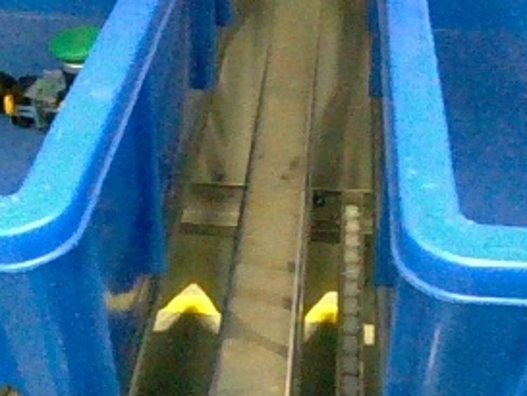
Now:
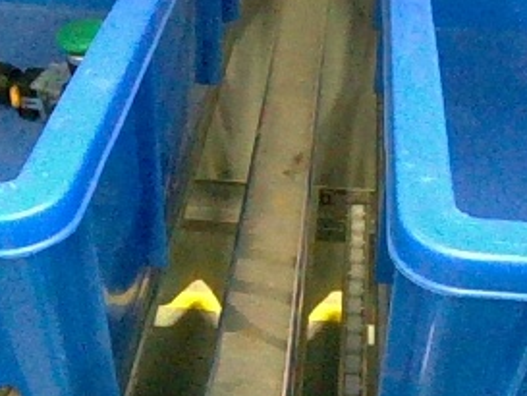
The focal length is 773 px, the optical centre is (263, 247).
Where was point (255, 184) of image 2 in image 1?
[253, 189]
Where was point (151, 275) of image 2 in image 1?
[150, 281]
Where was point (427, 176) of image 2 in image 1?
[431, 183]
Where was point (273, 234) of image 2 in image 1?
[271, 239]
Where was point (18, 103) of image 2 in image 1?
[12, 111]
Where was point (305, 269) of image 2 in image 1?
[304, 273]
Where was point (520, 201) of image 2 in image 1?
[516, 202]
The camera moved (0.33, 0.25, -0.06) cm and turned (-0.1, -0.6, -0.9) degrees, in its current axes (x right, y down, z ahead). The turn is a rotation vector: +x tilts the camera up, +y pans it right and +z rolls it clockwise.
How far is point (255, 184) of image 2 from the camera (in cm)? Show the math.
Same point in image 1: (253, 189)
Lens distortion: small
Without the rotation = (253, 189) rotated by (0.1, 0.6, 0.9) degrees = (262, 188)
Shift in x = 262 - 255 = 7 px, too small to triangulate
Depth by eye ≈ 43.7 cm
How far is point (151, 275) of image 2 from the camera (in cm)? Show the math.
Same point in image 1: (150, 281)
Lens distortion: small
Without the rotation = (150, 281) rotated by (0.1, 0.6, 0.9) degrees = (158, 278)
Shift in x = 158 - 151 = 7 px, too small to triangulate
Depth by eye ≈ 40.0 cm
